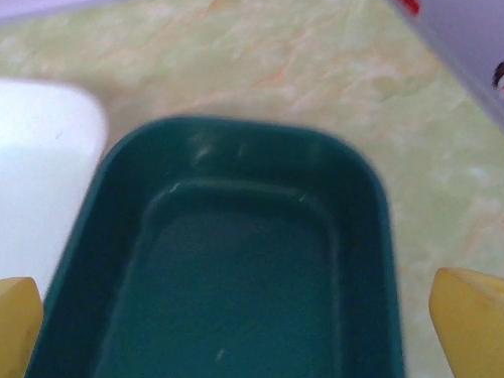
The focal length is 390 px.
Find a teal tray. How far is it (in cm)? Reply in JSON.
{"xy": [228, 256], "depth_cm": 25.8}
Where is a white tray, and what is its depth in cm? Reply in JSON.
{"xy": [1, 153], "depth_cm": 31.0}
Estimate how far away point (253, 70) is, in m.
0.363
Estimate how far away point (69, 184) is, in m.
0.293
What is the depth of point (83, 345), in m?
0.211
